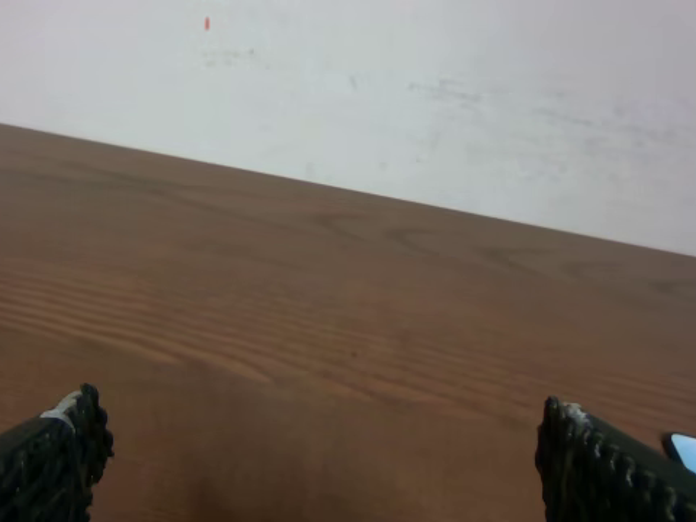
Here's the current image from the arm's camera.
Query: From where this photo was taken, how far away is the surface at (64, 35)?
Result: about 0.550 m
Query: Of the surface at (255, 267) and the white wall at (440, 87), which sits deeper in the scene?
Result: the white wall at (440, 87)
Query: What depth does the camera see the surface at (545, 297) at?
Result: about 0.480 m
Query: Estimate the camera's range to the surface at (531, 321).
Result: about 0.440 m
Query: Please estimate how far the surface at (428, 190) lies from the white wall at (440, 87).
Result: about 0.128 m
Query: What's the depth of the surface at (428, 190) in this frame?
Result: about 0.620 m
